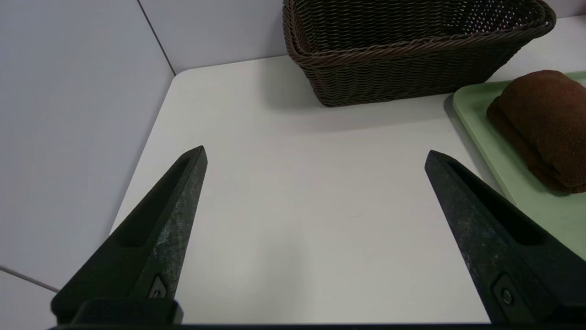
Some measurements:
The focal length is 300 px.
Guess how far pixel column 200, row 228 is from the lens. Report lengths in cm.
32.3 cm
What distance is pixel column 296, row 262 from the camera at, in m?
0.283 m
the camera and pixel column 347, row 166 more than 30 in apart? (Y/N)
N
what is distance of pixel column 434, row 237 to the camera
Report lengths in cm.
27.9 cm
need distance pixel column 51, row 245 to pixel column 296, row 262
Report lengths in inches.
8.8 in
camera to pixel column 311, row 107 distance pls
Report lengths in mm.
425 mm
